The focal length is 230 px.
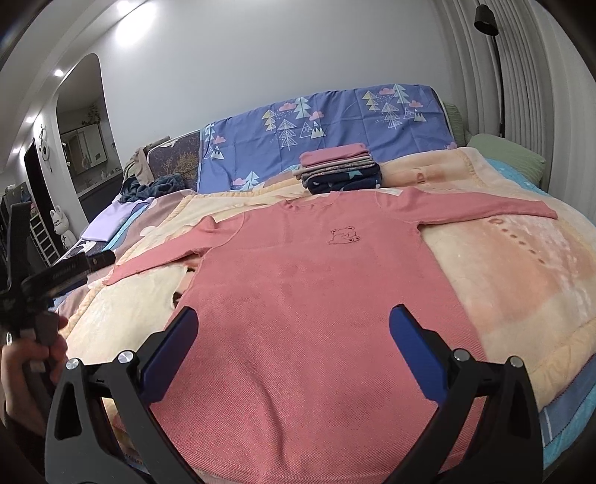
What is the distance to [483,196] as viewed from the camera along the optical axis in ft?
1.16

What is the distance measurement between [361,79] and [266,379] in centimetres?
153.6

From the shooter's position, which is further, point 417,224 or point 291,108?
point 291,108

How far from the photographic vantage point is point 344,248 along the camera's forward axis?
1.149ft

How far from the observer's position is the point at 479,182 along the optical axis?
569 mm

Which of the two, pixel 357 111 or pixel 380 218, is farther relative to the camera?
pixel 357 111

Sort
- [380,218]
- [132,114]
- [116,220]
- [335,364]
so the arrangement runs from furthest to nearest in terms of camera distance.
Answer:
[132,114] > [116,220] > [380,218] > [335,364]

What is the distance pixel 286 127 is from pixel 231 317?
116.9 centimetres

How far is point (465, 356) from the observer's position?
61 millimetres

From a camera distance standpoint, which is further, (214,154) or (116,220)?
(214,154)

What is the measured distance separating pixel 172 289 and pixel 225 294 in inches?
5.10

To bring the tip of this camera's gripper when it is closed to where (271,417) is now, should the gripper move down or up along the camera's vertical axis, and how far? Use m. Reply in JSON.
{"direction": "down", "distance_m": 0.112}

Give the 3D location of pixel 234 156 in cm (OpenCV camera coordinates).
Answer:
(-35.8, -50.6, 124.0)

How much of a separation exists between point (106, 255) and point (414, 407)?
1.119 ft

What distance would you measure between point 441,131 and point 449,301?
1227 millimetres

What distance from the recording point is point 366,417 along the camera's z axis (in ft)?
0.46

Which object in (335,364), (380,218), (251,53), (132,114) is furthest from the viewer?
(132,114)

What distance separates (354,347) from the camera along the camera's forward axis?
203mm

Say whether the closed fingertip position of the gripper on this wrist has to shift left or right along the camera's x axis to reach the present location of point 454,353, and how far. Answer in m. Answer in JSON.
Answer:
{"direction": "right", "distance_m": 0.060}

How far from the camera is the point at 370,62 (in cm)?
105.8

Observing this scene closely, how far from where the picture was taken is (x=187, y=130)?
1.37 m

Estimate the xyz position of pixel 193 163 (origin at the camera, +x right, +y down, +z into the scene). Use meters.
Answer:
(-0.647, -0.504, 1.289)

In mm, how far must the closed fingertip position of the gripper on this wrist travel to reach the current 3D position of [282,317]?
139

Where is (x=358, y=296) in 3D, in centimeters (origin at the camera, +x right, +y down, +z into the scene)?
(7.4, 6.3, 25.9)

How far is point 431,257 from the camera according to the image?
27.6 centimetres

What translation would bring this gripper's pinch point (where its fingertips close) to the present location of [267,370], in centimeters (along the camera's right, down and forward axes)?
(-2.9, 8.8, 7.0)

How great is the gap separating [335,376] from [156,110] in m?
1.94
